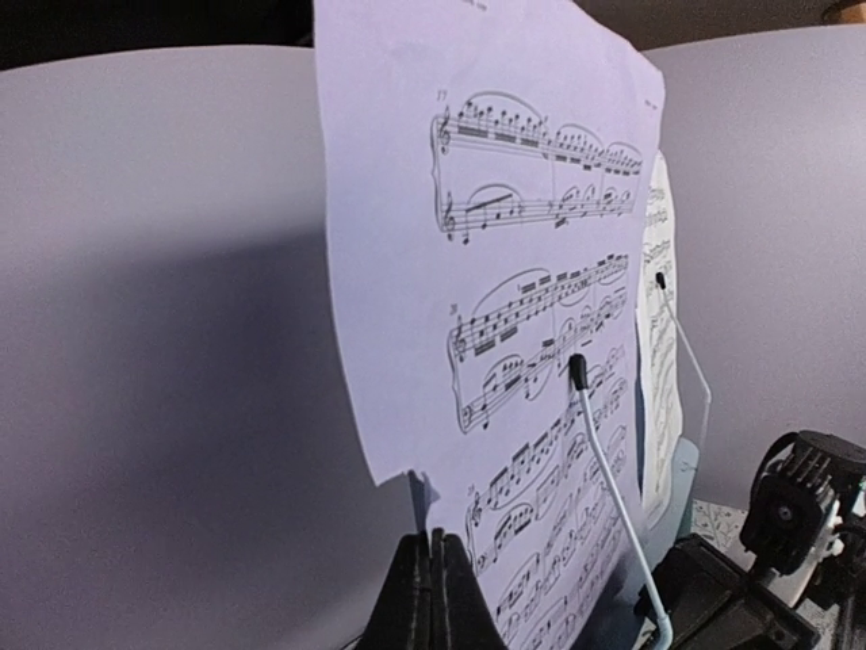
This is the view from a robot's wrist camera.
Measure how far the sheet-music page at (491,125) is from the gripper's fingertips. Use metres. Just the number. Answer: 0.101
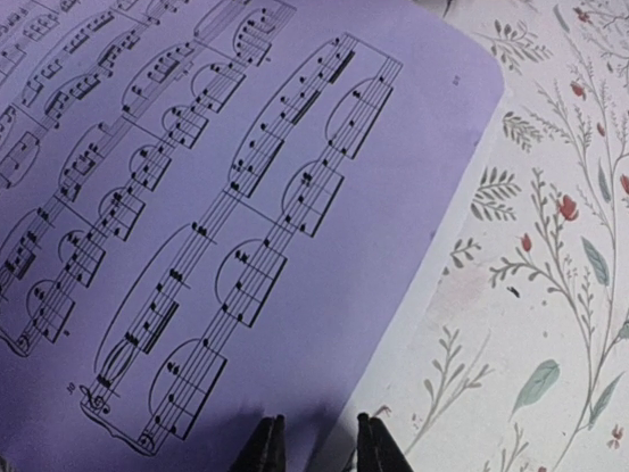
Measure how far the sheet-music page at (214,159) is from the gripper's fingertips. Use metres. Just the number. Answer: 0.085
